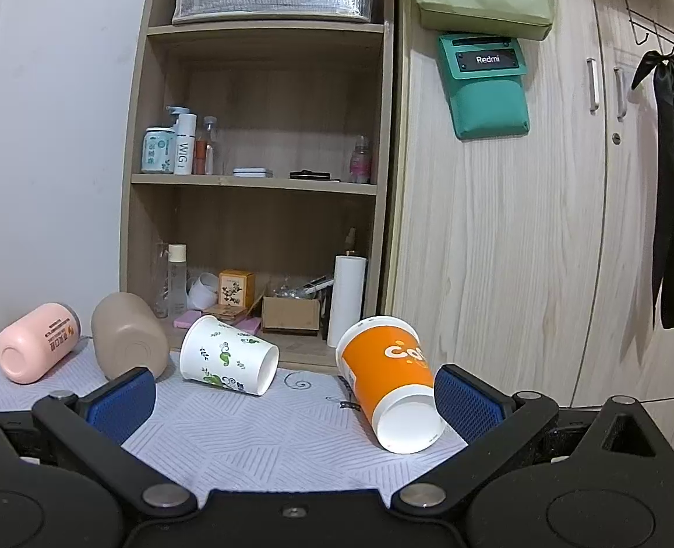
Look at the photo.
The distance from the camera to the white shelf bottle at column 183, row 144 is 77.4 cm.
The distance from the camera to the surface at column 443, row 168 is 66.6 cm.
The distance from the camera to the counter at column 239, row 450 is 30.7 cm.
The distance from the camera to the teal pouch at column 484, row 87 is 61.1 cm.
